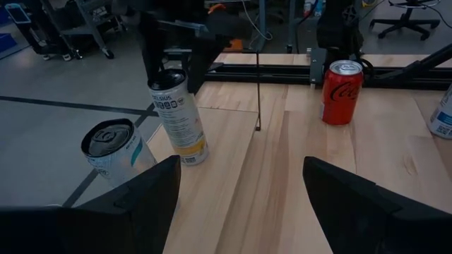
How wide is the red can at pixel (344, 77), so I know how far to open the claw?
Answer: approx. 6.5 centimetres
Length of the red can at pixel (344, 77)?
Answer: approx. 13.1 centimetres
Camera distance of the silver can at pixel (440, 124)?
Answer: approx. 41.1 centimetres
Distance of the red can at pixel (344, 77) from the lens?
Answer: approx. 40.3 centimetres
